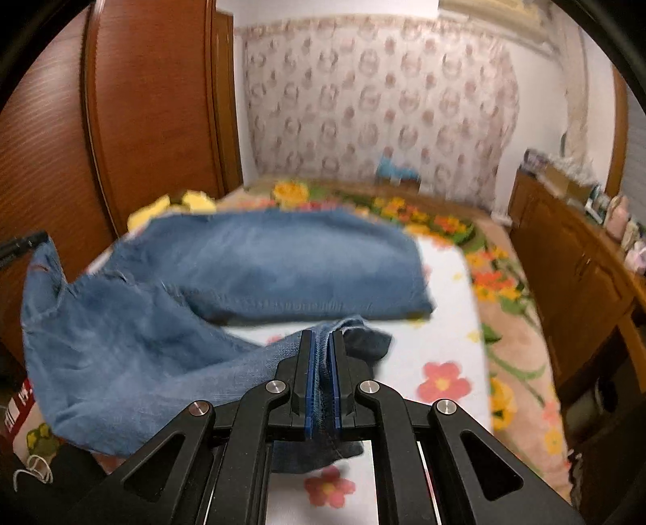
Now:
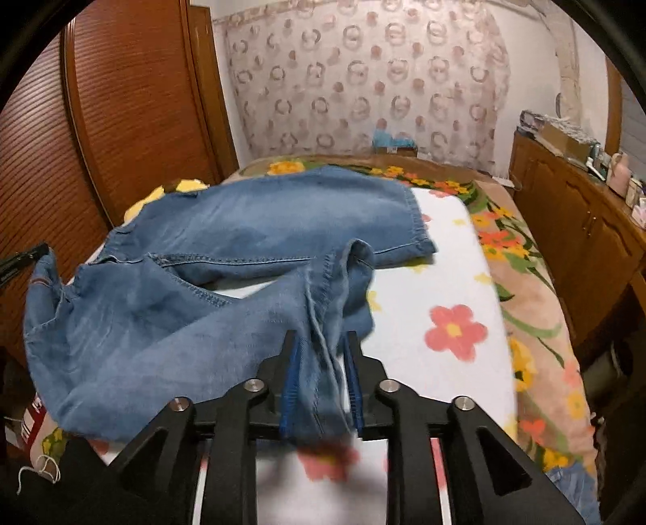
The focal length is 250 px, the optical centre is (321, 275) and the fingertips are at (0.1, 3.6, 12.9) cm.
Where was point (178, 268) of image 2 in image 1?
[191, 302]
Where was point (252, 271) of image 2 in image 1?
[263, 315]
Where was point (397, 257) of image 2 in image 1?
[398, 312]
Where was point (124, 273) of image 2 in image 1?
[135, 297]
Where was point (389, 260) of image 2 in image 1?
[390, 315]
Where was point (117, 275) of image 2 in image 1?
[127, 297]
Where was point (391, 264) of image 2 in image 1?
[392, 318]
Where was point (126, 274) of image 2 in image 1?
[138, 299]
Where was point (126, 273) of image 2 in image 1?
[137, 298]
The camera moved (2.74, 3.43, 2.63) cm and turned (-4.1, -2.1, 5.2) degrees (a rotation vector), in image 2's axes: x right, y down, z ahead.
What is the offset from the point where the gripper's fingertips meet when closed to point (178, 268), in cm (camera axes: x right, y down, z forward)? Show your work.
In image 1: (191, 302)
Lens distortion: too large to triangulate
Estimated depth ~ 22.9 cm
Right of the camera ~ -14.9 cm
Down from the camera ~ -0.7 cm
From the fingertips = (right, down, depth) - fingertips = (-14.9, -0.7, 22.9) - (0.1, 3.6, 12.9) = (-15.0, -4.3, 10.0) cm
Would the fingertips close on that exact spot? no
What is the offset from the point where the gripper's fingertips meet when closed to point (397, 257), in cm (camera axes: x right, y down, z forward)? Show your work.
In image 1: (398, 312)
Lens distortion: too large to triangulate
Estimated depth ~ 22.6 cm
Right of the camera ~ 7.1 cm
Down from the camera ~ -1.8 cm
From the fingertips = (right, down, depth) - fingertips = (7.1, -1.8, 22.6) - (0.1, 3.6, 12.9) = (7.0, -5.4, 9.7) cm
Would the fingertips close on that exact spot? no
